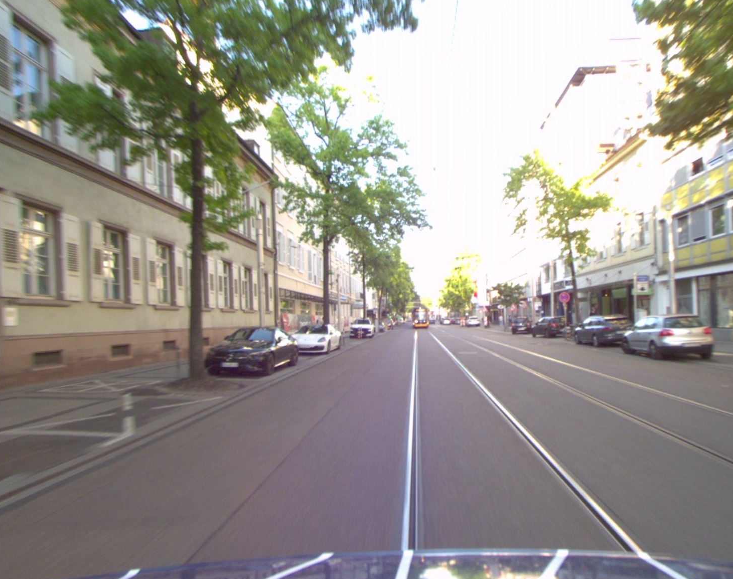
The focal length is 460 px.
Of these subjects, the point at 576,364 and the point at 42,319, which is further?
the point at 576,364

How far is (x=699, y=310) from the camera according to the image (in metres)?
20.6

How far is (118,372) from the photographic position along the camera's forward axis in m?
14.9

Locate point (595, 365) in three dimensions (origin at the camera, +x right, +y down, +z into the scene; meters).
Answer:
(7.22, 2.39, 13.44)

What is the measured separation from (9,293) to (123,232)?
4814mm

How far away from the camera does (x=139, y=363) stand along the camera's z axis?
16.0m

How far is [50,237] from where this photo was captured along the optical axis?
13134mm

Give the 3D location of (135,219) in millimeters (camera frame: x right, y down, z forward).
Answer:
(-7696, -2302, 16591)

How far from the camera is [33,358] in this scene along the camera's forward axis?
12.0 meters

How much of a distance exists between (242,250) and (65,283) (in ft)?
42.9

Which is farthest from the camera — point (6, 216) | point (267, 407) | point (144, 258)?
point (144, 258)

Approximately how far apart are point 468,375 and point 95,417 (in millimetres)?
8671

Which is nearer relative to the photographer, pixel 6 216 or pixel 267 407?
pixel 267 407

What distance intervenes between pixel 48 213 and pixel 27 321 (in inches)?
115

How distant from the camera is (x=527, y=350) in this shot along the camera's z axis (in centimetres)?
1979

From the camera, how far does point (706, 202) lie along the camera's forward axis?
19.7 meters

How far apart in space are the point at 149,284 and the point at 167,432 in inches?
419

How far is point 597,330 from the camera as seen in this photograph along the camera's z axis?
1997 cm

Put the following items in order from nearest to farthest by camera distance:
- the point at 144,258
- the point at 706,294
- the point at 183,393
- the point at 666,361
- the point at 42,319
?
the point at 183,393
the point at 42,319
the point at 666,361
the point at 144,258
the point at 706,294

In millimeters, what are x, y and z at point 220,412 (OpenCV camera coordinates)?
(-2796, 2442, 9155)

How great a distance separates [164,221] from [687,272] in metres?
23.4

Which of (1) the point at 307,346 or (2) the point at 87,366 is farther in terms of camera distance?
(1) the point at 307,346

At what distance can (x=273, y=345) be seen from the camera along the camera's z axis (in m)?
14.6
